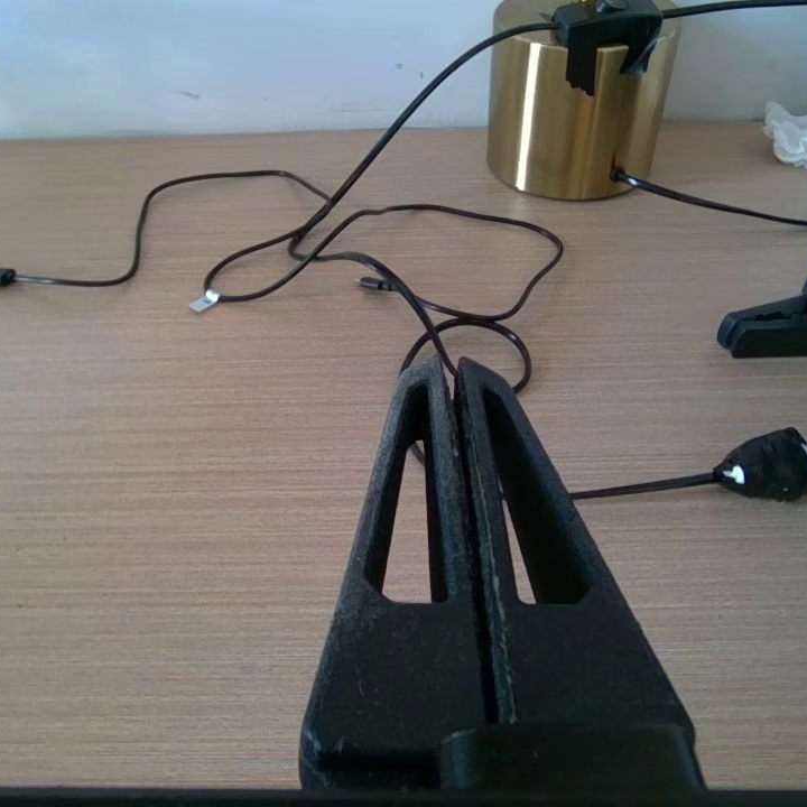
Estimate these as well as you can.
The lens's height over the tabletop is twenty-eight centimetres.
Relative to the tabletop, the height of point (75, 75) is five centimetres.
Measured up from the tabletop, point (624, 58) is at ten centimetres.
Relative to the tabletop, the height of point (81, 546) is zero centimetres.
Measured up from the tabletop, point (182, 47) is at seven centimetres.
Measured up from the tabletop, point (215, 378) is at zero centimetres.
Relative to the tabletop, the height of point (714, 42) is six centimetres.
